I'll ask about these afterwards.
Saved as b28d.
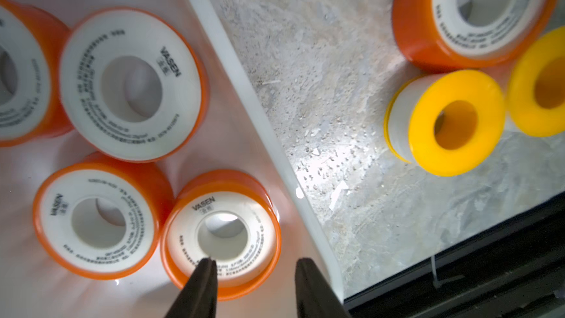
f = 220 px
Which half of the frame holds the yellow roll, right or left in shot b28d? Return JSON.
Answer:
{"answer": "right"}
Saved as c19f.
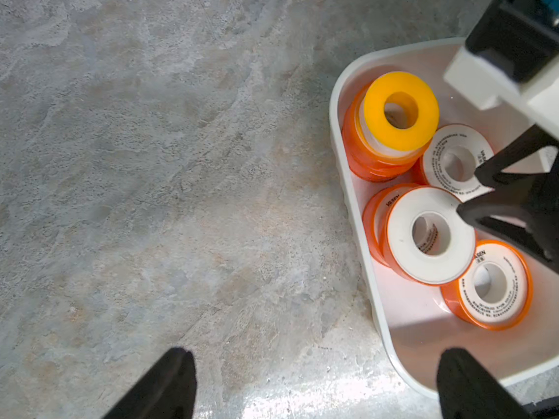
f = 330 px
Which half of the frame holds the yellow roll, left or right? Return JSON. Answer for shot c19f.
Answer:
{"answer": "right"}
